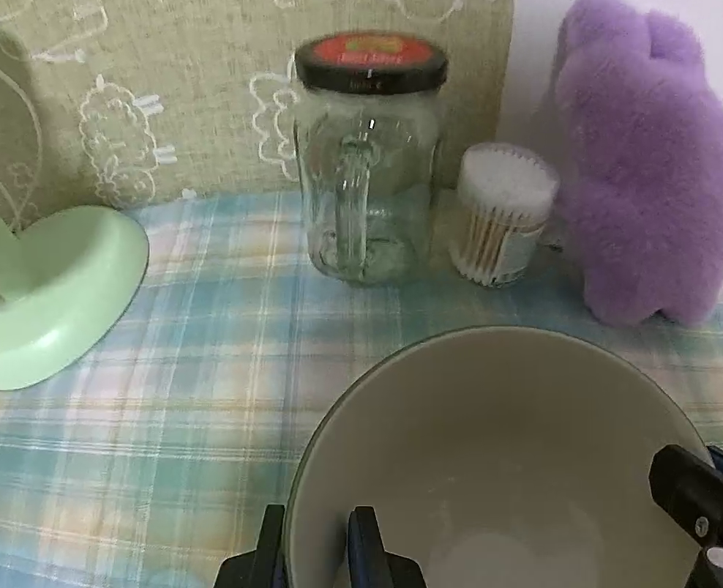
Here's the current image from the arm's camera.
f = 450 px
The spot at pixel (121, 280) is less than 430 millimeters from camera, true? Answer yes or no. yes
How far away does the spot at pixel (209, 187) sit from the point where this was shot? I'd estimate 35.6 centimeters.
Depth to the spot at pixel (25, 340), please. The depth is 23.7 centimeters.
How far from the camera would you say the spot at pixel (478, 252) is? About 27.0 centimeters.
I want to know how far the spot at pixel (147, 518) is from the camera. Roughly 18.4 centimeters from the viewpoint.
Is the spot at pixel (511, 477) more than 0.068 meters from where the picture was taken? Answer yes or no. yes
